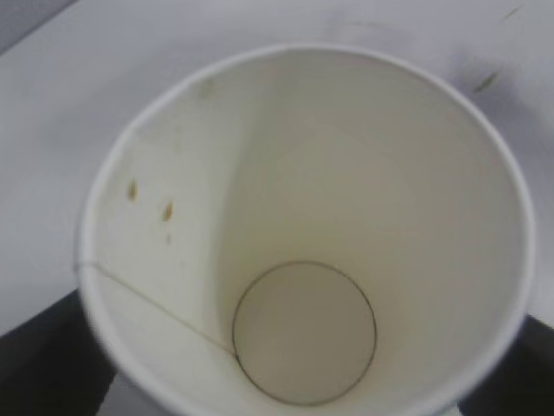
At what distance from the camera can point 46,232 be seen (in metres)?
0.24

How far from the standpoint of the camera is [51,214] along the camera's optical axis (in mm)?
243

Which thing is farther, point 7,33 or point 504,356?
point 7,33

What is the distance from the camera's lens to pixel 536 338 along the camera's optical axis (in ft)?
0.28

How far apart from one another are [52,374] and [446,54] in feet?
0.88

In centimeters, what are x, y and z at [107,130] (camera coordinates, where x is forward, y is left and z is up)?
(26.1, 9.7, 4.5)

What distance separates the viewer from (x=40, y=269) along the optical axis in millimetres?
234

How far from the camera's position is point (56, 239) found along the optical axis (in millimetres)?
238

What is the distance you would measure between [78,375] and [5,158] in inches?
7.97

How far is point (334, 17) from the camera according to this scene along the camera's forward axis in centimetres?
29.1

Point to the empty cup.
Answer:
(304, 217)

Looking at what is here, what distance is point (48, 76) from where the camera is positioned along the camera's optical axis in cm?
27.7

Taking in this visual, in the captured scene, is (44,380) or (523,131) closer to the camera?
(44,380)

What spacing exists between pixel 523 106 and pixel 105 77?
0.805ft

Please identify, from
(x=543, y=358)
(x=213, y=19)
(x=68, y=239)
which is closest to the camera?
(x=543, y=358)

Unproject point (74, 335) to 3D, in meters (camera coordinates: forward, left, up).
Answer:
(0.096, 0.042, -0.027)

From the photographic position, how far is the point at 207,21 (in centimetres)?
29.7

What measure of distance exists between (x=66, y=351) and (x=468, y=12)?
0.983ft
